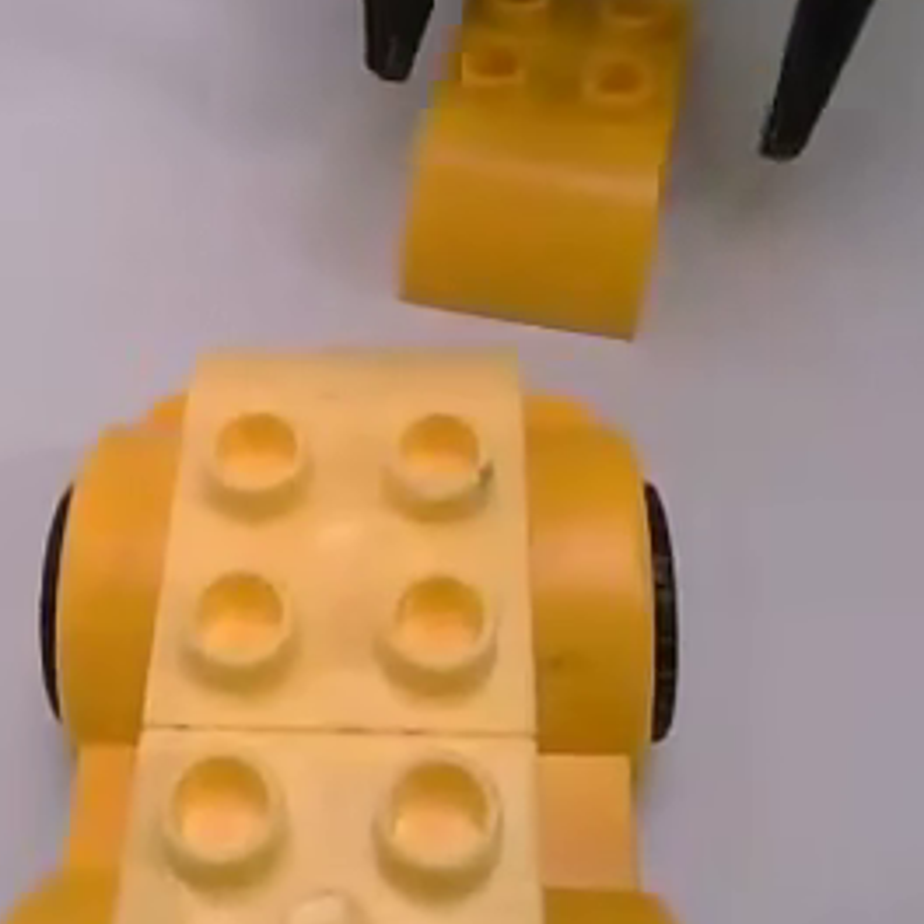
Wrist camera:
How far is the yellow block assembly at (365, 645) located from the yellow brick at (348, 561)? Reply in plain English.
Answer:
8 mm
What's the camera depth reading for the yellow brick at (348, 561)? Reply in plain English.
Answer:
Estimated at 118 mm.
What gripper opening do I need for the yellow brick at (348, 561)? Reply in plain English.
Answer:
About 31 mm.
